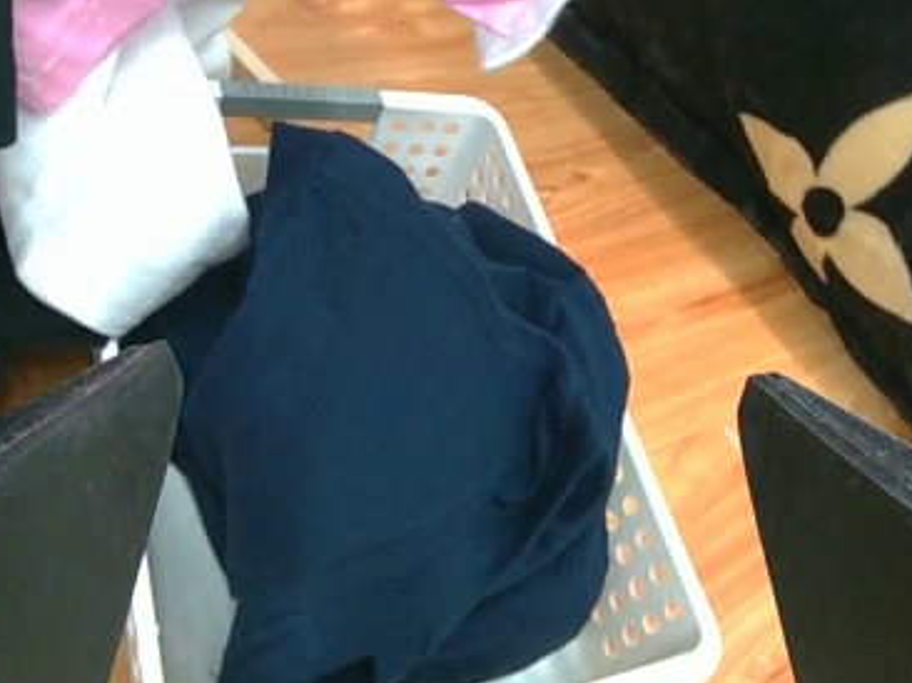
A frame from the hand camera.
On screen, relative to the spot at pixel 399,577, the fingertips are higher.
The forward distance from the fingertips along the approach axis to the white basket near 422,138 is 11 inches.
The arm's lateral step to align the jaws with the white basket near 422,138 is 1 inch left.
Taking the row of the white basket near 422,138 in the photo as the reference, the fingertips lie below it.
